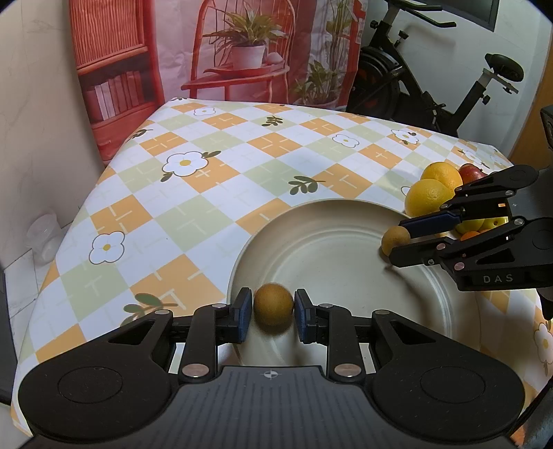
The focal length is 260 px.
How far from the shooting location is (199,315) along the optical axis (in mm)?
96

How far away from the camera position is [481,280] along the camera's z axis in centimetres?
11.5

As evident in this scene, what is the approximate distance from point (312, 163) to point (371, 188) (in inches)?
3.17

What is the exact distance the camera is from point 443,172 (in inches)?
9.74

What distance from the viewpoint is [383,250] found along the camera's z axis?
0.687 ft

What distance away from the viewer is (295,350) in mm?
155

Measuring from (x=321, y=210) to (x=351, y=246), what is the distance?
1.60 inches

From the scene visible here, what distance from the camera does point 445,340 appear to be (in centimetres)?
6.4

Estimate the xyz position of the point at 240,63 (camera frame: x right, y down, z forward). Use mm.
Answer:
(-100, -557, 710)

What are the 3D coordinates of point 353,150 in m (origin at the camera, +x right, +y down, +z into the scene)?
(0.120, -0.122, 0.351)

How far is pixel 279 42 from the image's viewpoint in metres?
0.75

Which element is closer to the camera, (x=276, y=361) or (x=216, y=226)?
(x=276, y=361)

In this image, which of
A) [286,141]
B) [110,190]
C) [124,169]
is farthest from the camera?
[286,141]

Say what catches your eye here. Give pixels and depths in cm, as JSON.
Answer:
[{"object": "wide beige plate", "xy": [346, 221], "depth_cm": 22.7}, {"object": "checked flower cloth", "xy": [207, 193], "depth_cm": 26.0}]

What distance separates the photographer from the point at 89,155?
768mm

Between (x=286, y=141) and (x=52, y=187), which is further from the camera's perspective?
(x=52, y=187)

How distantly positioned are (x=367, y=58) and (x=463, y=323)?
1.43m

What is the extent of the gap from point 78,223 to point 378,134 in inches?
18.32
